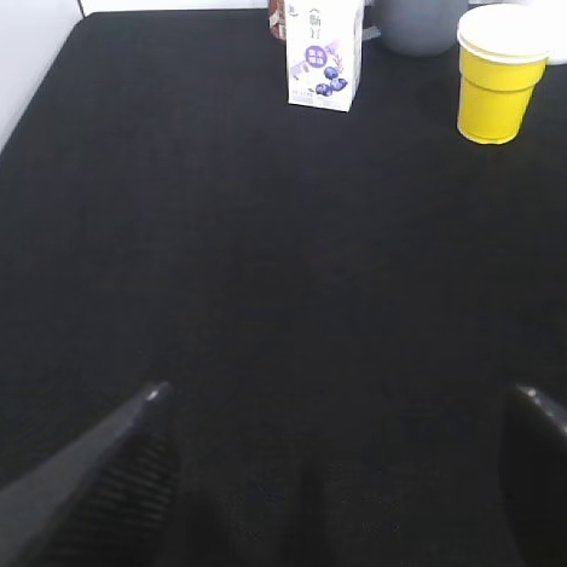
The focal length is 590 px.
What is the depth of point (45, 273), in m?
0.373
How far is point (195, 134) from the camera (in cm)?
47.1
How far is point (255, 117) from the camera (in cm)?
48.5
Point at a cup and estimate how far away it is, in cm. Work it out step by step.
Location: (504, 39)
Edges: (461, 74), (542, 74)
Apparent size = 542 - 461 = 81 px
Physical size ≈ 5.6 cm
Distance = focal length × physical size / apparent size = 590 × 5.6 / 81 = 40.8 cm
